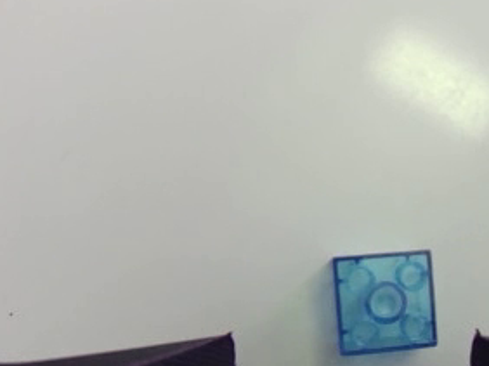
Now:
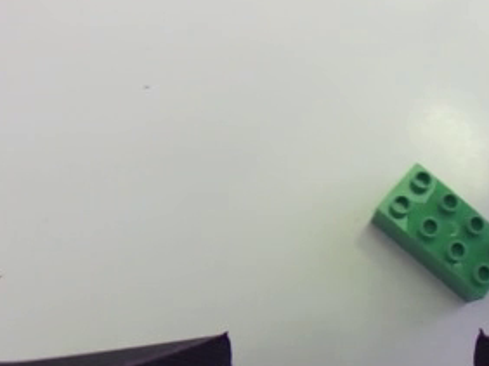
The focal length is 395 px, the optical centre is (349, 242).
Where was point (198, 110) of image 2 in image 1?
[73, 348]
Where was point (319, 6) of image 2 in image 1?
[173, 108]
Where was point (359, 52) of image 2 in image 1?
[249, 195]
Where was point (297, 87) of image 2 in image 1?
[174, 292]
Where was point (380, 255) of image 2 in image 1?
out of view
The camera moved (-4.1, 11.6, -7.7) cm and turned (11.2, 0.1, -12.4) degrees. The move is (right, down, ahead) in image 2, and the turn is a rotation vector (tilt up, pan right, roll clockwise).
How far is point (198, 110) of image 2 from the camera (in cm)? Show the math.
In image 1: (73, 348)
Lens distortion: too large to triangulate
Depth by eye ≈ 19.8 cm
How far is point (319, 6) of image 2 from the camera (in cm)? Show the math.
In image 1: (173, 108)
Lens distortion: too large to triangulate
Depth by eye ≈ 22.4 cm
